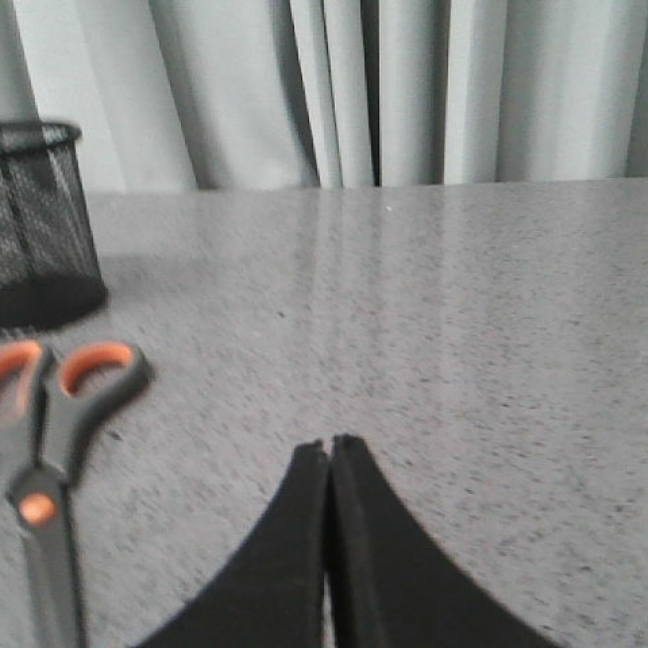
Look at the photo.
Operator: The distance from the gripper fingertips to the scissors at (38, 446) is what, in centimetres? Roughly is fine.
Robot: From the end effector fingertips to the scissors at (38, 446) it is 18cm.
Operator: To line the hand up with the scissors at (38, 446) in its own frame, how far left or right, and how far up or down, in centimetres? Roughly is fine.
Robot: The alignment correction needed for the scissors at (38, 446) in gripper coordinates is 11cm left and 7cm down.
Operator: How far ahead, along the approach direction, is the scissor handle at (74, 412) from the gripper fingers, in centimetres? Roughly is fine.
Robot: Ignoring sideways offset, the scissor handle at (74, 412) is ahead of the fingertips along the approach axis by 14cm.
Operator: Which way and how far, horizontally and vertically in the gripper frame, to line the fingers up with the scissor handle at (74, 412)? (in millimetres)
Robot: To center the scissor handle at (74, 412) on the tool axis, the gripper moves 104mm left and 63mm down.
